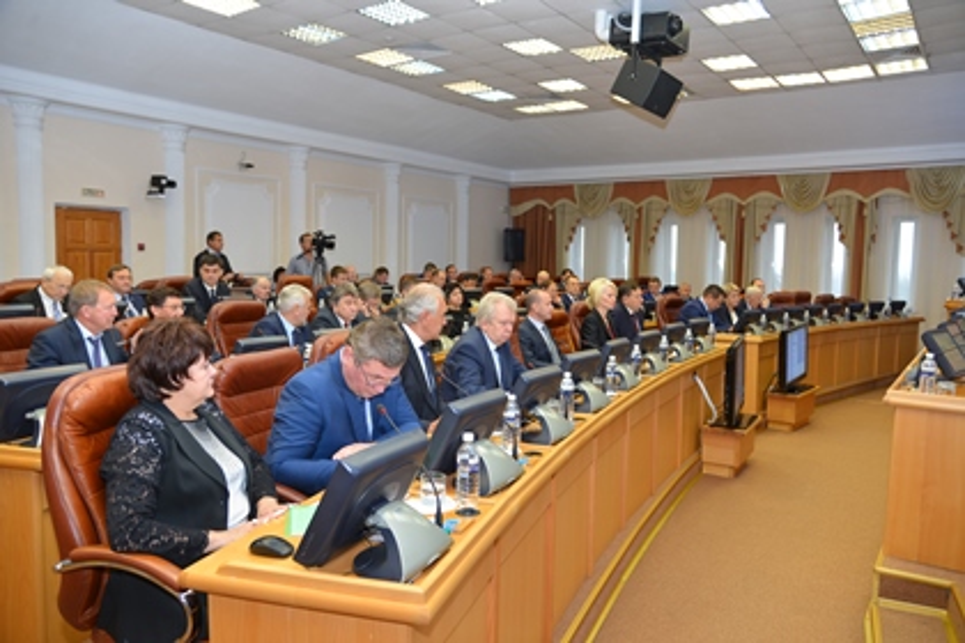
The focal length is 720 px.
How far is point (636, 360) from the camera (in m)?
4.567
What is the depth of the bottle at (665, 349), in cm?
491.6
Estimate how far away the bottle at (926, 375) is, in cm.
321.0
